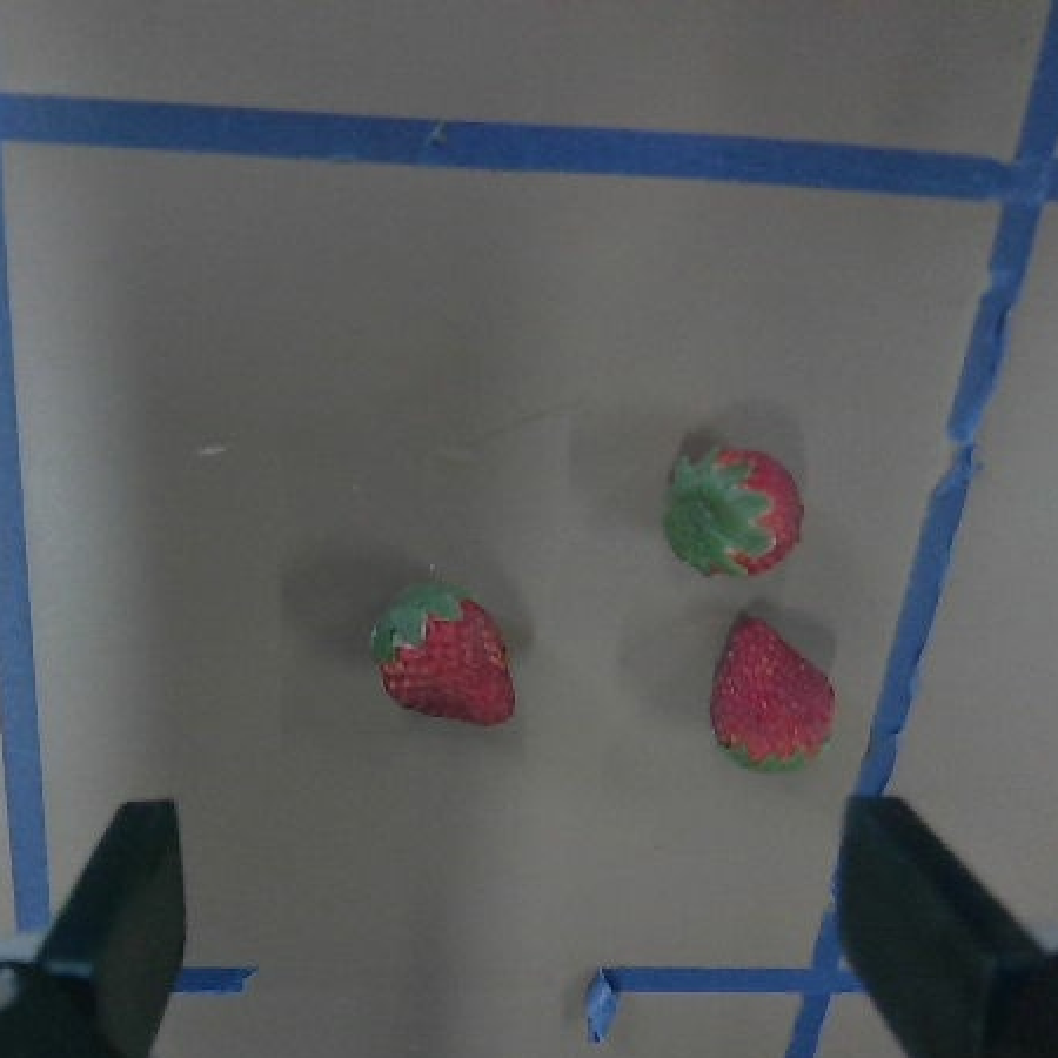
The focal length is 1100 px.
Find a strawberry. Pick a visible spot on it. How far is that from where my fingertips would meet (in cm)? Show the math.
Where the fingertips would meet: pixel (506, 827), depth ≈ 15.9 cm
Strawberry: pixel (438, 647), depth ≈ 26.0 cm
Forward = object depth − fingertip depth = 26.0 − 15.9 = 10.1 cm
Right of the fingertips ≈ -0.9 cm
Down from the fingertips ≈ -1.8 cm
Straight-line distance = √(forward² + right² + down²) = √(10.1² + (-0.9)² + (-1.8)²) = 10.3 cm
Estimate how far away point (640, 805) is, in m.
0.313
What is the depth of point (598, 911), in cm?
32.6
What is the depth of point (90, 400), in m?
0.259
